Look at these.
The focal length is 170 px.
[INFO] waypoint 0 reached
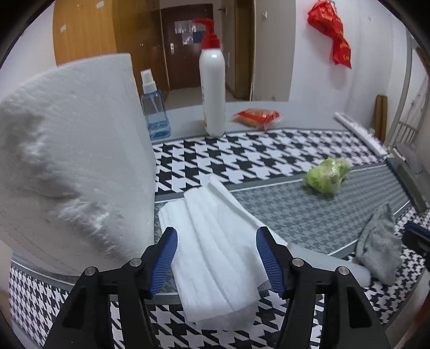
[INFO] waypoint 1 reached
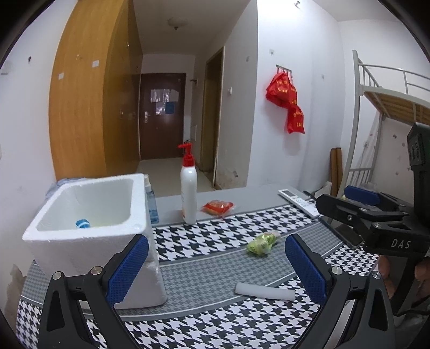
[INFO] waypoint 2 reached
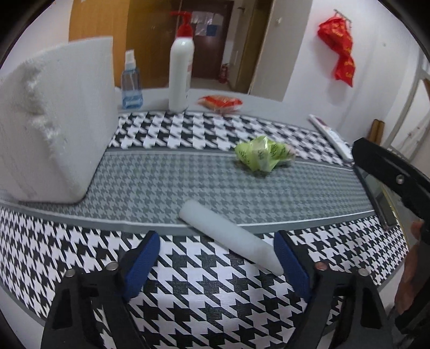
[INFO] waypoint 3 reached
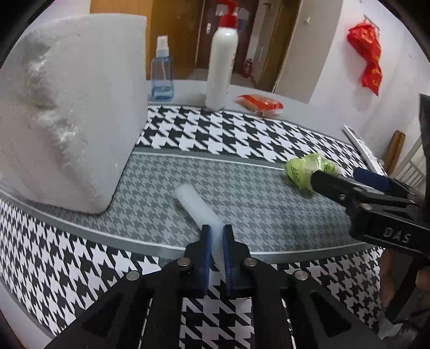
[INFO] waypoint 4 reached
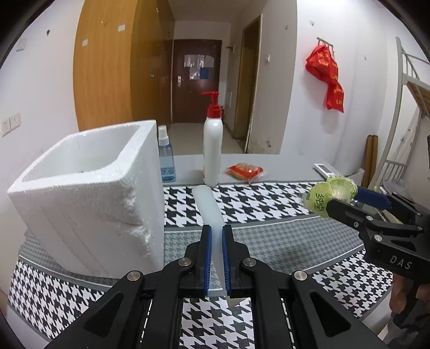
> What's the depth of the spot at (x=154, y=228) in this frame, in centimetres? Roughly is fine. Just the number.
18
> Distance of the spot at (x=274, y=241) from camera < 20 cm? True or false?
False
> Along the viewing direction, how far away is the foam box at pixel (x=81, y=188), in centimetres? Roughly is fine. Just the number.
9
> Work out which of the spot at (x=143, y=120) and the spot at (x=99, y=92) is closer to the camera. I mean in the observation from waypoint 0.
spot at (x=99, y=92)
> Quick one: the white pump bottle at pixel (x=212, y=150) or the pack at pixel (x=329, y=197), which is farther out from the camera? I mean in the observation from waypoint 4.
white pump bottle
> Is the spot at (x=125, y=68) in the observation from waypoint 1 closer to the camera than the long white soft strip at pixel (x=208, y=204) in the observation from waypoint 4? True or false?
False
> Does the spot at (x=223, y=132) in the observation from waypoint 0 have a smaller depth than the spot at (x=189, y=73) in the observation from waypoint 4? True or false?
True
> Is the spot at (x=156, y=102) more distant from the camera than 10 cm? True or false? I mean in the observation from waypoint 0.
True
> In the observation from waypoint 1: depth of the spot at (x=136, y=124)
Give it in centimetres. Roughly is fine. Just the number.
306
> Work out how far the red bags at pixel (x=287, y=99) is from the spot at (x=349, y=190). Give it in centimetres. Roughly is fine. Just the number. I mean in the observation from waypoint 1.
136
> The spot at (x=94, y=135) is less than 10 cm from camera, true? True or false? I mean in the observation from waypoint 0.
True
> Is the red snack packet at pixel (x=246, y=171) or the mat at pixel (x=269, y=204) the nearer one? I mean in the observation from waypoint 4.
mat
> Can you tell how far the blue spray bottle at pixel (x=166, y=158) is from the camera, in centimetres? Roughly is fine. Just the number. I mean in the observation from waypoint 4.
35
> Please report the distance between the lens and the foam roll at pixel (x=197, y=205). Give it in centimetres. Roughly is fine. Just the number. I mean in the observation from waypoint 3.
13
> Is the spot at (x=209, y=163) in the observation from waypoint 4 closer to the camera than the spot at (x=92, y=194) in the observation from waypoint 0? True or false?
False
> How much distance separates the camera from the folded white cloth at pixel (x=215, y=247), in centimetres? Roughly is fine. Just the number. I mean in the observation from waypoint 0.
14
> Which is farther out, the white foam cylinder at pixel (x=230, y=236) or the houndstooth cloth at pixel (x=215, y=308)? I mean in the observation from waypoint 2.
white foam cylinder
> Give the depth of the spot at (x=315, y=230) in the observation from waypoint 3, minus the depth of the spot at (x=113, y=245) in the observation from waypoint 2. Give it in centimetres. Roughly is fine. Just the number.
3
